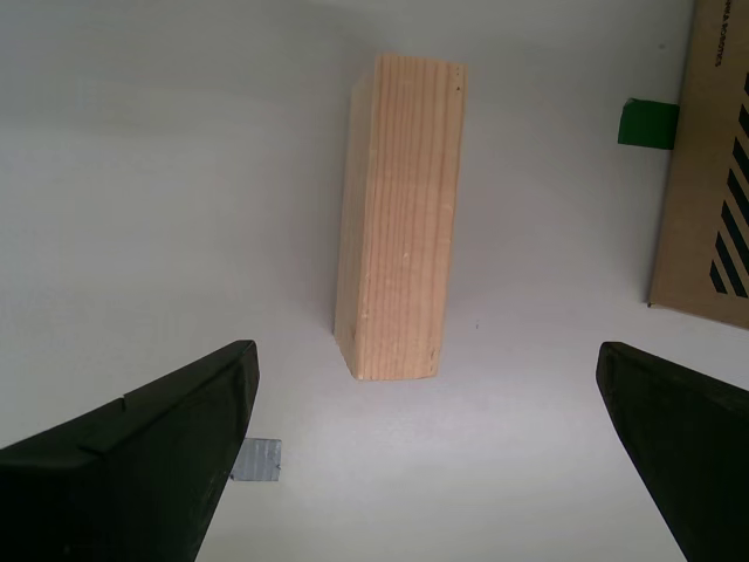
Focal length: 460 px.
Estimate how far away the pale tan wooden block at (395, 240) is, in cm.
17.2
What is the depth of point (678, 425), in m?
0.080
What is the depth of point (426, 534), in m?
0.267
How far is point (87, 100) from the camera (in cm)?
19.2
